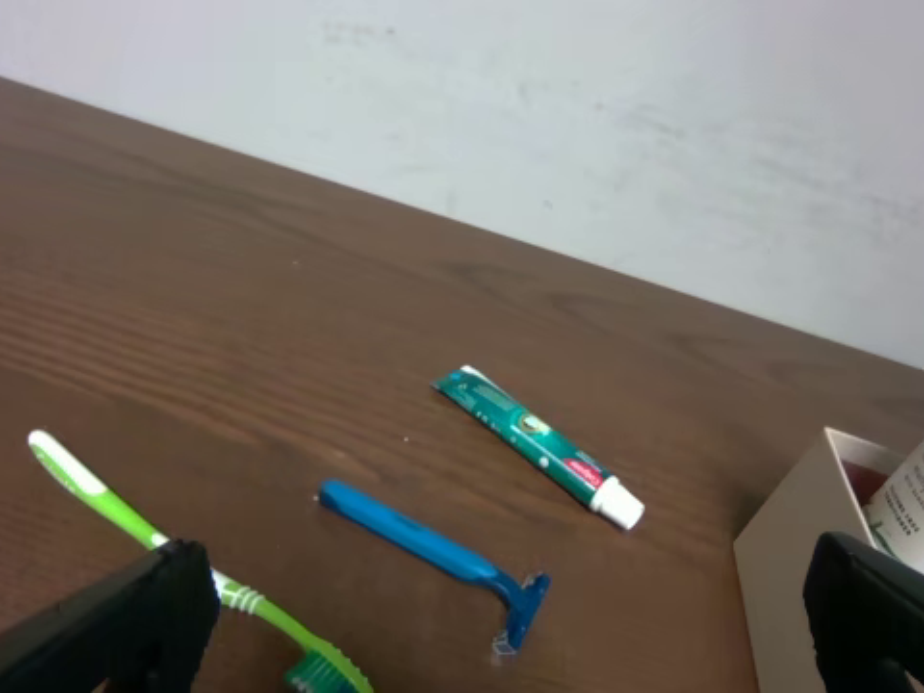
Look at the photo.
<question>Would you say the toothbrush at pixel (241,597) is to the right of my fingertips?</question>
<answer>Nope</answer>
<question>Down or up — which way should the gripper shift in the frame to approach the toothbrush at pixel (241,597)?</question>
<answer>Down</answer>
